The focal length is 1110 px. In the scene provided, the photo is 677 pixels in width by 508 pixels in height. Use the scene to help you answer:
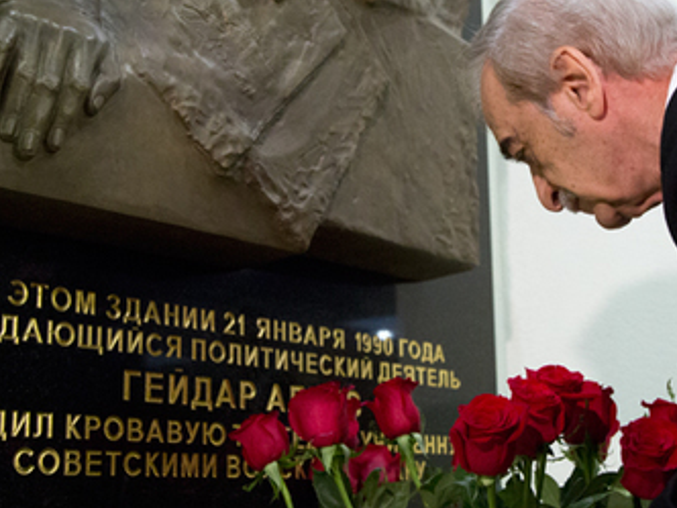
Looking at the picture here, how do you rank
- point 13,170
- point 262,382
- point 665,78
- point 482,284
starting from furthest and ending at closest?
point 482,284 → point 262,382 → point 13,170 → point 665,78

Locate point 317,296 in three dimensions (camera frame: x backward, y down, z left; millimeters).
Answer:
(-2104, 81, 40)

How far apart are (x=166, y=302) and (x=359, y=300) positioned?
478mm

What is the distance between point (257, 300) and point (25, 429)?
506mm

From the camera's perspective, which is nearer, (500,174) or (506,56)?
(506,56)

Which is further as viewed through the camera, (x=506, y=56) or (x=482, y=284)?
(x=482, y=284)

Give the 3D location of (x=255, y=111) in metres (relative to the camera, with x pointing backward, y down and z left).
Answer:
(-1.85, -0.24, 0.14)

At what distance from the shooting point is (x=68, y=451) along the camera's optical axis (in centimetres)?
166

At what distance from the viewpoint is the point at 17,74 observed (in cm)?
150

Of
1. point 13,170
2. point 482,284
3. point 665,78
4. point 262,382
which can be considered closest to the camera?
point 665,78

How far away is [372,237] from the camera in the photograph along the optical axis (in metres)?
2.01

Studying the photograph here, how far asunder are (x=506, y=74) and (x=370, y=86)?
77 centimetres

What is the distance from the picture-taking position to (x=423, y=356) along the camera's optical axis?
90.5 inches

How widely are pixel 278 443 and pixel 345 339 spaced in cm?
74

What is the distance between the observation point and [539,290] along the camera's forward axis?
9.22 ft

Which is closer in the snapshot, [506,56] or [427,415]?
[506,56]

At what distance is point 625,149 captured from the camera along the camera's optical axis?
1.29 metres

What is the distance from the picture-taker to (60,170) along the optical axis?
155cm

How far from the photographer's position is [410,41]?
2.20 metres

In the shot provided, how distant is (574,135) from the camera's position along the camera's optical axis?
1305 mm

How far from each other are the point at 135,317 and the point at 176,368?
110 millimetres

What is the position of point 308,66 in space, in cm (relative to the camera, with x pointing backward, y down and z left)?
(-193, -32, 5)

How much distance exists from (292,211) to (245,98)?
0.20 meters
